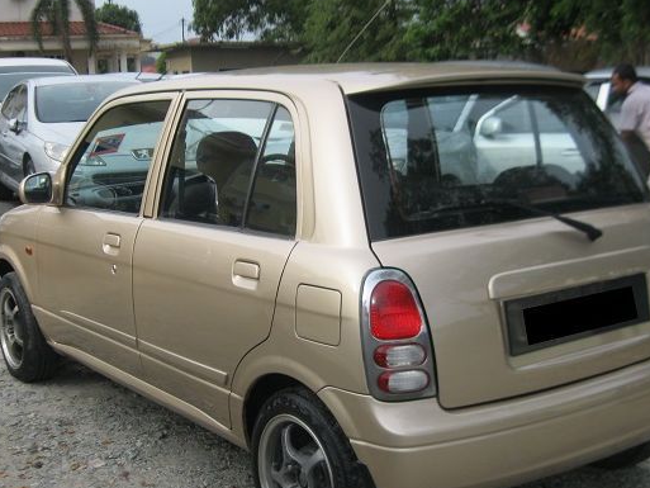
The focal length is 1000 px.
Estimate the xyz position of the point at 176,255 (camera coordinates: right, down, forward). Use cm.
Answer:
(-61, 5, 415)

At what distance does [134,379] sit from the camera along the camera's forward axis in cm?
469

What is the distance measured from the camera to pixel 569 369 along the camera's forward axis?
344 cm

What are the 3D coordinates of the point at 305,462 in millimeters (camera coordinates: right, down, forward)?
(-70, 799, 3634)

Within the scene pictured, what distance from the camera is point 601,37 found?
18267mm

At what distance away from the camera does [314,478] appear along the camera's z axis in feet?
11.9

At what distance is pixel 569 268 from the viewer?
3477mm

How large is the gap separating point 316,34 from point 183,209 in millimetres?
30294

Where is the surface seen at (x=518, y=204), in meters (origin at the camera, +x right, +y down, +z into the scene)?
(0.70, -0.14, 3.60)

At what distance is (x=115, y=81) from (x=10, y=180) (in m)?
1.88

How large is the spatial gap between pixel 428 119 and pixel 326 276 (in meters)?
0.70

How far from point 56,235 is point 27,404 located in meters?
1.06

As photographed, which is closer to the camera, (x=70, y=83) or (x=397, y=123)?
(x=397, y=123)

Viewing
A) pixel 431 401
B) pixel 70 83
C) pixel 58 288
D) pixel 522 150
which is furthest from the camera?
pixel 70 83

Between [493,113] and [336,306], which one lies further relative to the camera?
[493,113]

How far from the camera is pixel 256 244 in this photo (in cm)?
374

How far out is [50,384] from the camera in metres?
5.94

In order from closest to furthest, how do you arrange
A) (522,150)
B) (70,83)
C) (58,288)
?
(522,150) < (58,288) < (70,83)

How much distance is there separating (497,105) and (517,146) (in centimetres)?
18

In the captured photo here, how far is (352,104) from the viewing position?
11.7 feet

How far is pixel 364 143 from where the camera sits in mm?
3482

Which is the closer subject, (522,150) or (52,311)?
(522,150)

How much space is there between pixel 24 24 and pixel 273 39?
1154 centimetres
